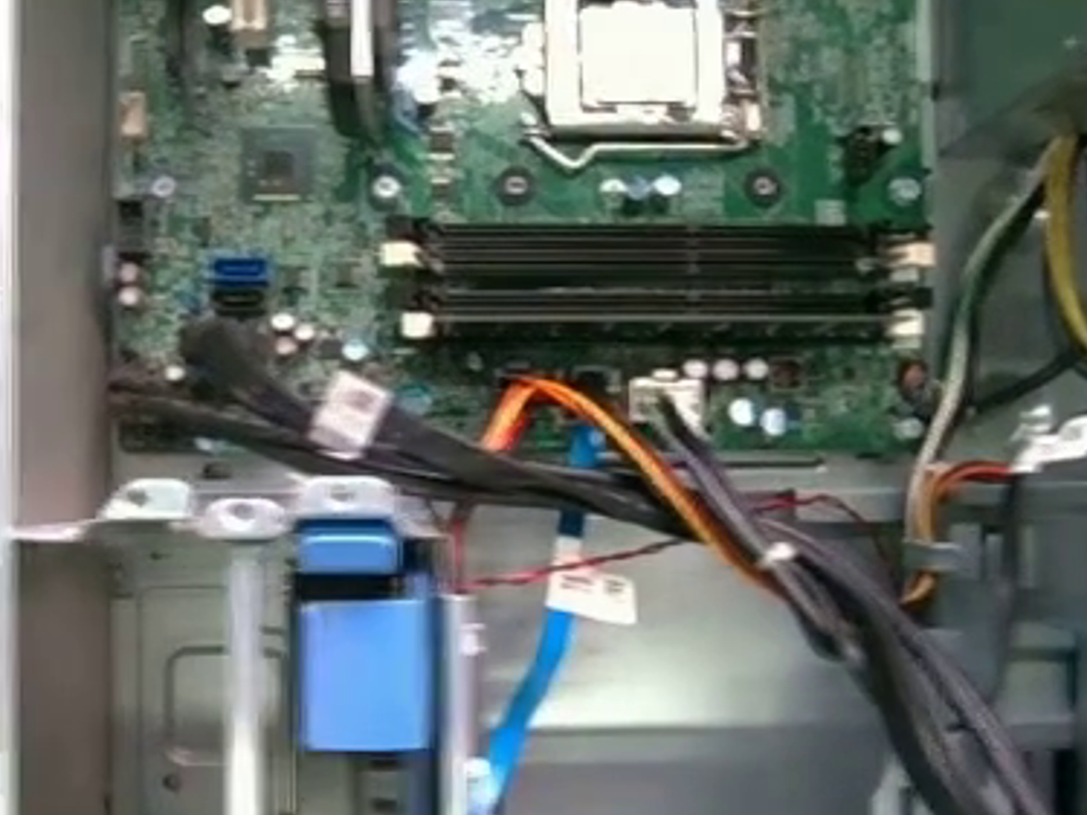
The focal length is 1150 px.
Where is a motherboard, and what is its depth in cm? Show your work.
Position in the image: (523, 73)
Opposite edges: (120, 116), (920, 116)
Size in the image = 920 - 120 = 800 px
Actual size ≈ 24.1 cm
Depth = focal length * actual size / size in the image = 1150 * 24.1 / 800 = 34.6 cm
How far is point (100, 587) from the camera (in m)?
0.344
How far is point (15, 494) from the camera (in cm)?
19.5
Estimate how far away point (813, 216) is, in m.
0.346
